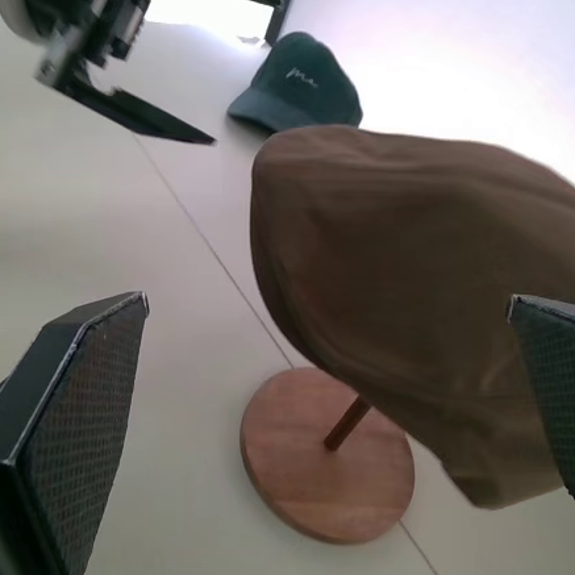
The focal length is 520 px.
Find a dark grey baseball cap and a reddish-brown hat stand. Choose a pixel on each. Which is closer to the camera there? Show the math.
Dark grey baseball cap: at (300, 87), depth ≈ 76.9 cm
Reddish-brown hat stand: at (337, 478), depth ≈ 38.2 cm
Compare the depths: 38.2 < 76.9
Closer: reddish-brown hat stand
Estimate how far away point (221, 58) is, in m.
0.93
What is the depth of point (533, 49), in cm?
71.7
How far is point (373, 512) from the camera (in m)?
0.37
